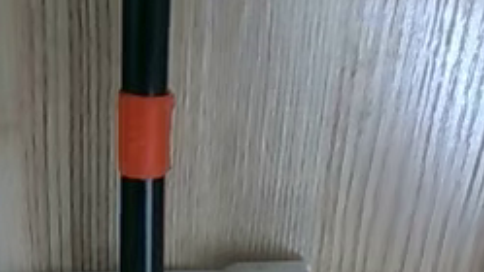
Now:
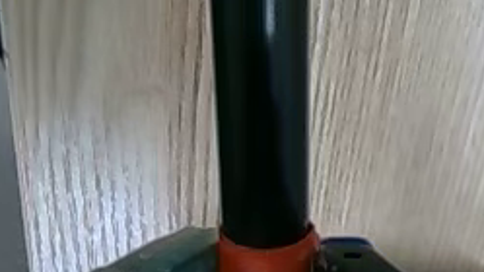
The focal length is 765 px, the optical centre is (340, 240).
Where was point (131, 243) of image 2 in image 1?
out of view
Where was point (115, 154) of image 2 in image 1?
out of view
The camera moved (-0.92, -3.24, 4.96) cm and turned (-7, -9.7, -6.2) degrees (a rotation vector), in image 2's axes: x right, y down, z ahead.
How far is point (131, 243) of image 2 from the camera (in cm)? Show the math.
Match in image 1: out of view, so can't triangulate
Estimated depth ≈ 18.5 cm
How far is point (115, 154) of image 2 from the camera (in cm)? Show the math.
Match in image 1: out of view, so can't triangulate
Estimated depth ≈ 17.1 cm
